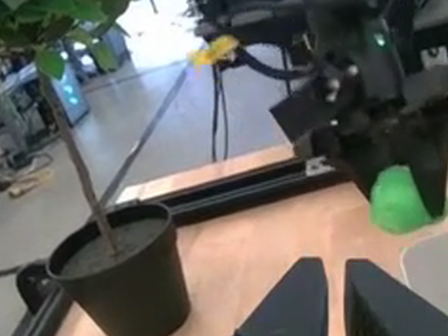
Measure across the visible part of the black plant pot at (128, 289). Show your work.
True size ≈ 9.6 cm
Edge pixels: (85, 311), (175, 244)
Size in the image = √((175 − 85)² + (311 − 244)²) = 112 px
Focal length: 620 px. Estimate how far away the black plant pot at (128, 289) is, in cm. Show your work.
Distance from the camera = focal length × true size / size in the image = 620 × 9.6 / 112 = 53.1 cm
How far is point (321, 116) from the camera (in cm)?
48.3
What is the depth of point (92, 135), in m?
4.54
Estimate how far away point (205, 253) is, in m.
0.69
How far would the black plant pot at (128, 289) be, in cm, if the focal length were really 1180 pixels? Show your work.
Distance from the camera = focal length × true size / size in the image = 1180 × 9.6 / 112 = 101.1 cm
